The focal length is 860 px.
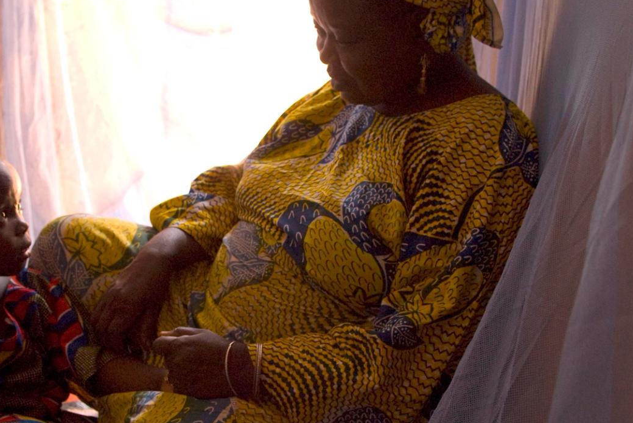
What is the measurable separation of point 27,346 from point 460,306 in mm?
732

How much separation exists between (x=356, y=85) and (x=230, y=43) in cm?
106

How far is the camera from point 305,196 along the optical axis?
4.38 feet

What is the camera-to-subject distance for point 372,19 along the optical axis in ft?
4.09

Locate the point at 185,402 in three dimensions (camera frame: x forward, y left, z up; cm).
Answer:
(129, 20, -29)

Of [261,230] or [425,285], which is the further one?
[261,230]

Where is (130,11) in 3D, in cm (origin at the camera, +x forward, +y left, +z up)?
(220, 48, 51)

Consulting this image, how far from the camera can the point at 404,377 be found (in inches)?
46.1

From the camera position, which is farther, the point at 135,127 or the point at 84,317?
the point at 135,127

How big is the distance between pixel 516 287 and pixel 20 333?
82cm

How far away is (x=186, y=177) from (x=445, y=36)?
4.04 ft

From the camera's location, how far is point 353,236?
1231 millimetres

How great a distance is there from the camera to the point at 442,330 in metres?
1.15

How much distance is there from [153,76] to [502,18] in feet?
2.99

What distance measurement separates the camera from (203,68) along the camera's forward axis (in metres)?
2.28

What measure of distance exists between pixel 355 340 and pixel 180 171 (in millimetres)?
1297

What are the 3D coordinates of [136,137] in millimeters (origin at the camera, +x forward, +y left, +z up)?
(2273, 481, 199)

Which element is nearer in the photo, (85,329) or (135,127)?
(85,329)

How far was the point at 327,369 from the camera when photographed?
113 centimetres

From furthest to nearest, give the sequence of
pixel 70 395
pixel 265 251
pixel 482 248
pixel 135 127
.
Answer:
pixel 135 127 → pixel 70 395 → pixel 265 251 → pixel 482 248

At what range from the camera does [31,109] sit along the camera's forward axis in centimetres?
211

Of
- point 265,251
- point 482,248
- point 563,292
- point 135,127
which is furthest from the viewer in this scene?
point 135,127

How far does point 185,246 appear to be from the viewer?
1479mm
